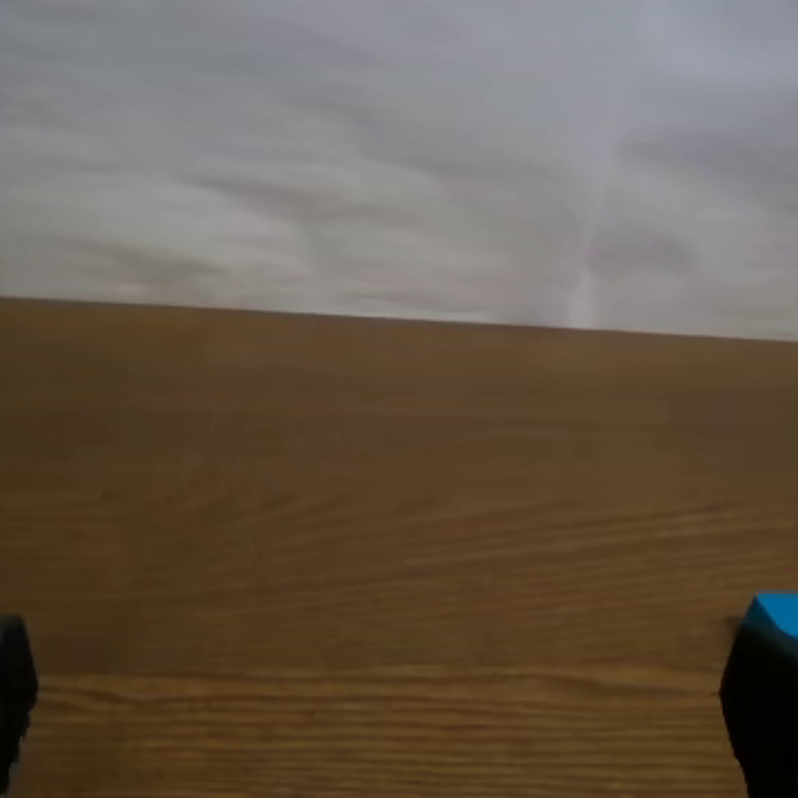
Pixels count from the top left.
[INFO] gripper tip distance to the blue cube (millimeters): 308
